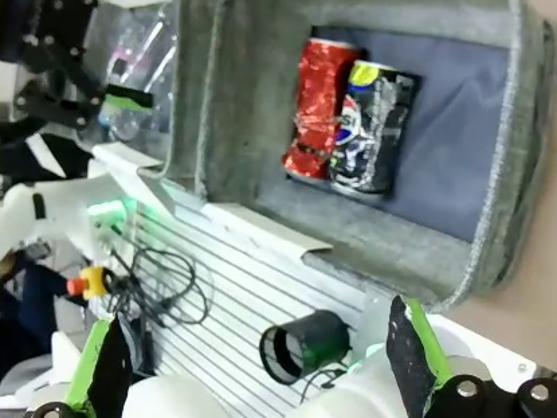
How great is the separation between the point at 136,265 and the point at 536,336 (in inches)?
33.93

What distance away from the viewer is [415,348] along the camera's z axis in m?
0.121

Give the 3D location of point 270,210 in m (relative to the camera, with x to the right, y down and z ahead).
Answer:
(-0.008, 0.001, 0.507)

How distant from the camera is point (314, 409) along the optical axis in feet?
1.358

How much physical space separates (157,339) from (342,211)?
700 millimetres

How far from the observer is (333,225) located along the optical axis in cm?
45.7

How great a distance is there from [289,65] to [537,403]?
1.432ft

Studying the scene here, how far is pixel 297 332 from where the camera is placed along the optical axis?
25.22 inches

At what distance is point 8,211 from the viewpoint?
0.883 m

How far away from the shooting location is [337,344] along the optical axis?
0.652 meters

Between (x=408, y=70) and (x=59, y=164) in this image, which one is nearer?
(x=408, y=70)

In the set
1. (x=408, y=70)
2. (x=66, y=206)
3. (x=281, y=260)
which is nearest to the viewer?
(x=408, y=70)

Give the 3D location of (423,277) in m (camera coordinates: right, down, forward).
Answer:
(0.115, 0.054, 0.376)

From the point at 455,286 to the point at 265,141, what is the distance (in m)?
0.247

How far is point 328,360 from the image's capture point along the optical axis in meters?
0.645

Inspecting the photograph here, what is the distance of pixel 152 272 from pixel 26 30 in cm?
77.0

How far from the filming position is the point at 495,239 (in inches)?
12.21

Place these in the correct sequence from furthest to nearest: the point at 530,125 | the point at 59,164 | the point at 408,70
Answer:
1. the point at 59,164
2. the point at 408,70
3. the point at 530,125

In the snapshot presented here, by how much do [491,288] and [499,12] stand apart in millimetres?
216

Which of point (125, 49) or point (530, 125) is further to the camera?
point (125, 49)

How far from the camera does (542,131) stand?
0.328m

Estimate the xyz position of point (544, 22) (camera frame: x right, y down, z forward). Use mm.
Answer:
(202, -138, 313)
